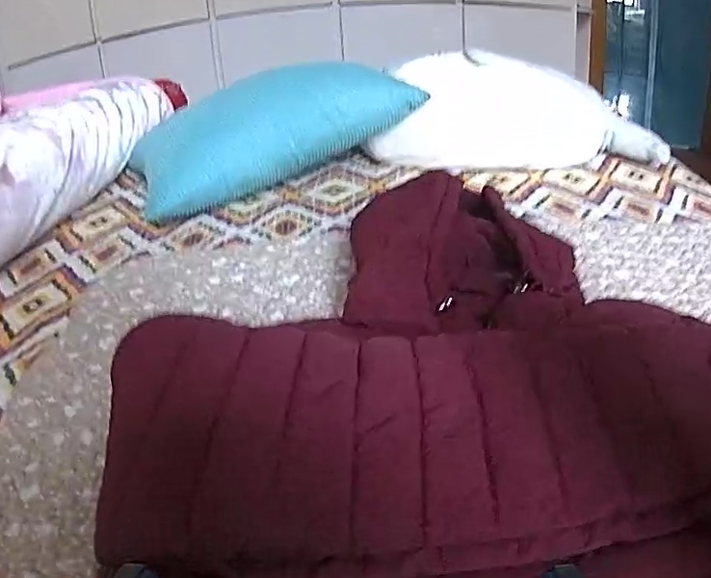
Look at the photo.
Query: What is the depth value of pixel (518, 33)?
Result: 198.0 centimeters
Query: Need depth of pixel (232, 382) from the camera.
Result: 34.7 centimeters
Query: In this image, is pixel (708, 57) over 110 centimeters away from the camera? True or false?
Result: true
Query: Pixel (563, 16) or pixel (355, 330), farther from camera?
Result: pixel (563, 16)
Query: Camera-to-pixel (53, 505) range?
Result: 34.8 centimeters
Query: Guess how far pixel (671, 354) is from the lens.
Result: 34.7 centimeters
